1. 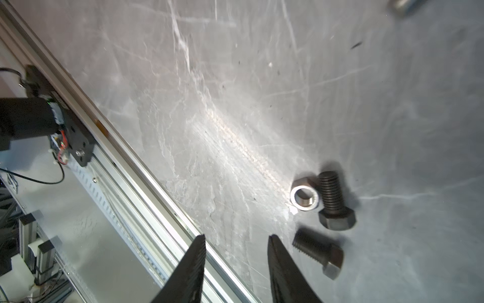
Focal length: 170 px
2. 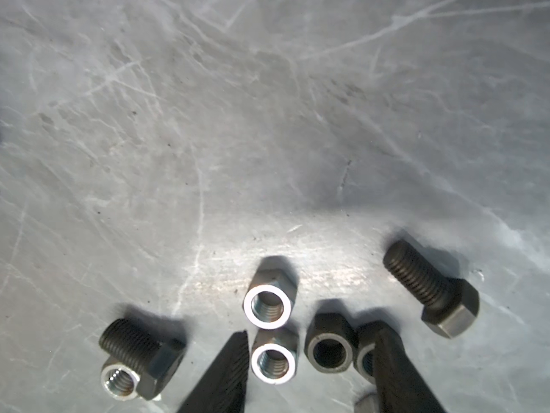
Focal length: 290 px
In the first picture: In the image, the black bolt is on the right.
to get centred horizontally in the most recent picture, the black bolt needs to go right.
